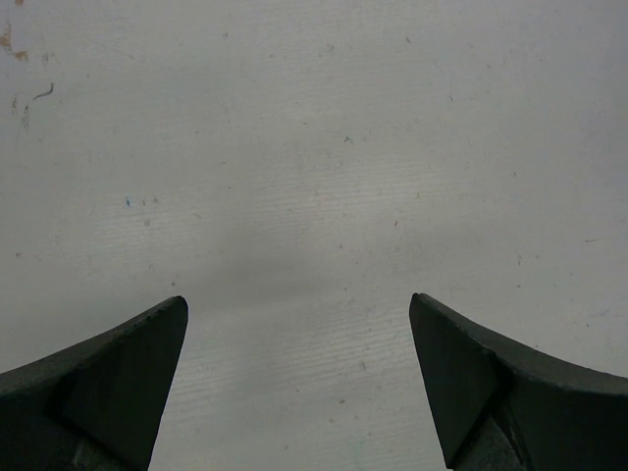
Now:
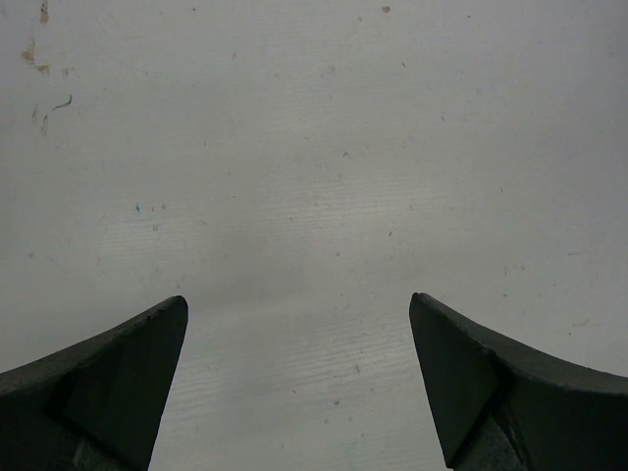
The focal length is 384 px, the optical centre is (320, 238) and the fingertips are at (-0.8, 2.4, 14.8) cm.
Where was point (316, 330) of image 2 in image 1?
[319, 326]
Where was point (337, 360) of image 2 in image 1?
[341, 357]
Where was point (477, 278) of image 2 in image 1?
[488, 268]
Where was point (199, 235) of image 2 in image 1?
[194, 230]
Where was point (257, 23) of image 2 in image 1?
out of view
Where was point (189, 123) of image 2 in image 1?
[180, 109]
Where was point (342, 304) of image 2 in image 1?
[346, 299]
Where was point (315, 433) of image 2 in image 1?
[320, 432]
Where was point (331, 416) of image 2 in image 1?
[336, 415]
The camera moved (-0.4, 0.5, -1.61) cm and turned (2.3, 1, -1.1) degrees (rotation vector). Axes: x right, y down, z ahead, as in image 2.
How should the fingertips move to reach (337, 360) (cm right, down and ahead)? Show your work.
In image 1: (341, 357)
Lens distortion: small
Corrected for the turn = (341, 357) rotated by (-2.3, -1, 1.1) degrees = (332, 374)
Disparity in y = 374 - 360 = 14 px
Pixels from centre = 374 - 238 = 136 px
Depth = (focal length × move down - pixels from centre × move ahead) / disparity = (384 × 0.5 - 136 × (-1.61)) / 14 = (192 - (-218.96)) / 14 = 410.96 / 14 = 29.4 cm
Right of the camera = (x - centre x) × depth / focal length = (337 - 320) × 29.4 / 384 = 1.3 cm
Down from the camera = (y - centre y) × depth / focal length = (360 - 238) × 29.4 / 384 = 9.3 cm
Offset = (right, down, depth) - fingertips = (1.3, 9.3, 29.4) - (-0.8, 2.4, 14.8) = (2.1, 6.9, 14.6) cm
If I closed now, would that point be between the fingertips? no
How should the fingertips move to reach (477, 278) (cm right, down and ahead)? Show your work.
In image 1: (488, 268)
Lens distortion: small
Corrected for the turn = (488, 268) rotated by (-2.3, -1, 1.1) degrees = (480, 286)
Disparity in y = 286 - 278 = 8 px, too small to triangulate
Estimated depth ≈ 30.4 cm
Right of the camera = (x - centre x) × depth / focal length = (477 - 320) × 30.4 / 384 = 12.4 cm
Down from the camera = (y - centre y) × depth / focal length = (278 - 238) × 30.4 / 384 = 3.2 cm
Offset = (right, down, depth) - fingertips = (12.4, 3.2, 30.4) - (-0.8, 2.4, 14.8) = (13.2, 0.8, 15.6) cm
If I closed now, would that point be between the fingertips? no
